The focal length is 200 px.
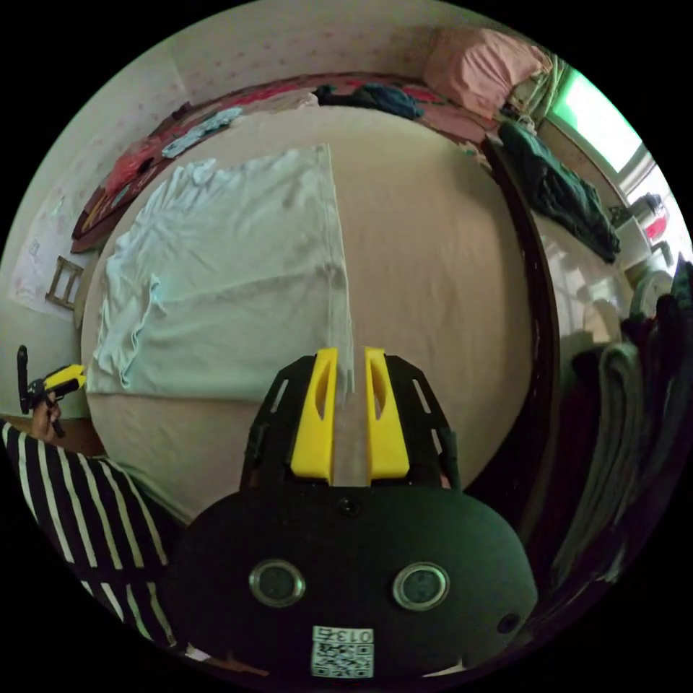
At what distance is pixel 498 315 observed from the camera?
0.769 ft

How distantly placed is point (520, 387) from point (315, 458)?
30.0 centimetres

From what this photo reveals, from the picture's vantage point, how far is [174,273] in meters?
0.249

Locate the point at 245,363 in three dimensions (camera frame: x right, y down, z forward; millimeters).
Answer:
(-124, 13, 225)

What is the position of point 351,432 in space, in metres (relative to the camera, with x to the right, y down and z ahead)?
(0.002, 0.089, 0.216)

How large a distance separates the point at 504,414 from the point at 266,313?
336 mm

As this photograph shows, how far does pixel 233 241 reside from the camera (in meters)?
0.251

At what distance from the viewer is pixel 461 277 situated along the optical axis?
0.789 feet

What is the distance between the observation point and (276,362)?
0.735ft

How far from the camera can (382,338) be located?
9.01 inches

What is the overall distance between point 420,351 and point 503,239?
26.4 cm

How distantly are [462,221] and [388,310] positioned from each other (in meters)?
0.210

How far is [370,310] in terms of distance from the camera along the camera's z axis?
0.768ft

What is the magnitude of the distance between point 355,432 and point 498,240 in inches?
14.48

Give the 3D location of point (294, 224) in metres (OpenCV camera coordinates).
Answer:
(-0.078, -0.184, 0.251)

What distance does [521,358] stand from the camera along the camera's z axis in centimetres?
22.7

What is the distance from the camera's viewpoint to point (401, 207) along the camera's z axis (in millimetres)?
257

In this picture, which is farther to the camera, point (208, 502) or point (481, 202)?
point (481, 202)

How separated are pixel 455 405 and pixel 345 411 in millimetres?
133

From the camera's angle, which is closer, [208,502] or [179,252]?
[208,502]
